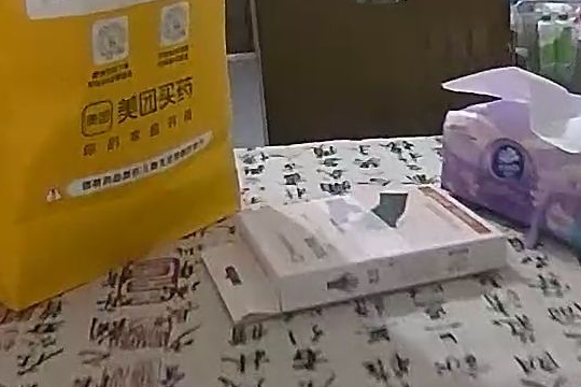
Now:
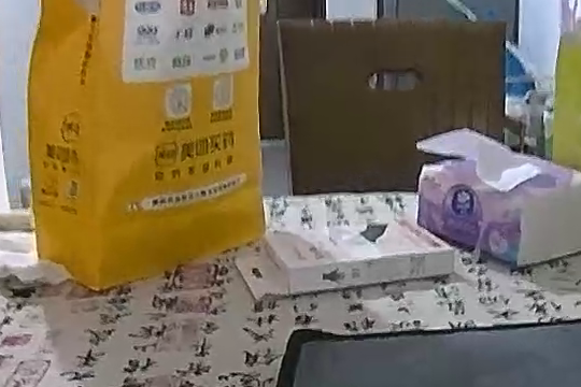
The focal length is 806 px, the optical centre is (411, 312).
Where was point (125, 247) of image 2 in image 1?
[50, 246]
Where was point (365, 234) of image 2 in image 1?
[379, 213]
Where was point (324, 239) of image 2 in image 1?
[323, 221]
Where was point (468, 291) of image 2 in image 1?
[532, 299]
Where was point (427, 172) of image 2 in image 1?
[455, 119]
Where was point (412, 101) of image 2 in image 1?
[404, 15]
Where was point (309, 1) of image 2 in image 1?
out of view
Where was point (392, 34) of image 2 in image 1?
out of view
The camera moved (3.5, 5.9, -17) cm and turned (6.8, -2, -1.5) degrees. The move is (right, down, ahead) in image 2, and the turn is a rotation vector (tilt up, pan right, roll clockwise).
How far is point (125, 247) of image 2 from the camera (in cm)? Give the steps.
Same point in image 1: (50, 246)
Lens distortion: too large to triangulate
Depth ≈ 58.1 cm
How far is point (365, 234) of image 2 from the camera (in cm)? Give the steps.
Same point in image 1: (379, 213)
Lens distortion: small
With the camera's turn undone = (379, 213) rotated by (-6.8, 2, 1.5) degrees = (409, 309)
Shift in y = 309 - 234 = 75 px
Pixels from centre = 309 - 312 = -3 px
Depth = (focal length · move down - pixels from centre · move ahead) / shift = (806 · 5.9 - (-3) · (-17)) / 75 = (4755.4 - 51) / 75 = 4704.4 / 75 = 62.7 cm
